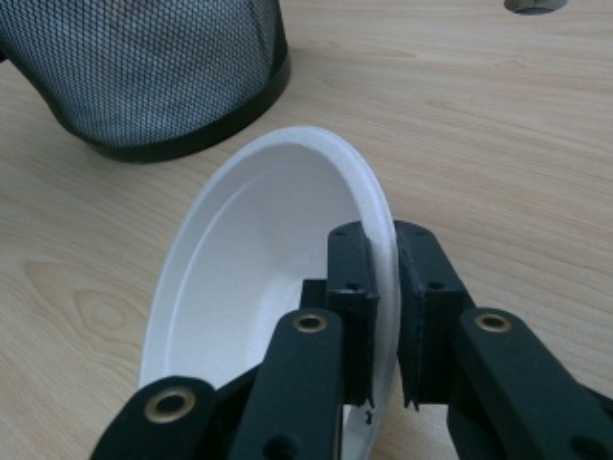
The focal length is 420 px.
Prompt: Depth of the bowl at (253,259) from the viewer?
[A] 19.4 centimetres
[B] 12.5 centimetres
[C] 5.2 centimetres
[D] 8.0 centimetres
Response: [A]

Prompt: Depth of the spot at pixel (234,171) from the viewer?
[A] 63.2 centimetres
[B] 34.0 centimetres
[C] 18.3 centimetres
Response: [C]

Prompt: Depth of the spot at pixel (215,146) from the viewer?
[A] 66.1 centimetres
[B] 31.1 centimetres
[C] 140.5 centimetres
[D] 14.6 centimetres
Response: [B]

Prompt: Depth of the spot at pixel (479,391) from the viewer?
[A] 11.8 centimetres
[B] 5.9 centimetres
Response: [B]

Prompt: Depth of the spot at pixel (282,345) from the viewer?
[A] 11.7 centimetres
[B] 6.5 centimetres
Response: [B]

Prompt: Depth of the spot at pixel (376,56) from the viewer?
[A] 17.3 centimetres
[B] 33.7 centimetres
[C] 8.9 centimetres
[D] 65.7 centimetres
Response: [B]

